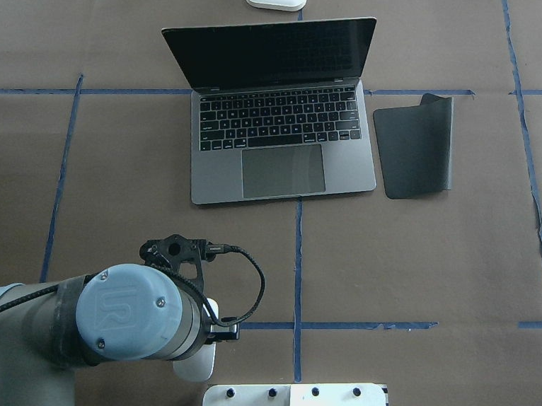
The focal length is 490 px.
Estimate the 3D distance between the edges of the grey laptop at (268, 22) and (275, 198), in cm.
33.6
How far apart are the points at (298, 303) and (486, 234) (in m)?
0.33
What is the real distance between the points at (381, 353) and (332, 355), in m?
0.07
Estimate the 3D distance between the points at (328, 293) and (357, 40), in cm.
44.4
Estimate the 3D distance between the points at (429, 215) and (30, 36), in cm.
80.3
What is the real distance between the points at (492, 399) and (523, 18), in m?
0.68
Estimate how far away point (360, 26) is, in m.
0.89
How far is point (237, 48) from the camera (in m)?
0.91
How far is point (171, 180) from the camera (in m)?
0.83
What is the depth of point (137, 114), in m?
0.88
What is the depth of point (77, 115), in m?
0.88
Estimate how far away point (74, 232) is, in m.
0.80
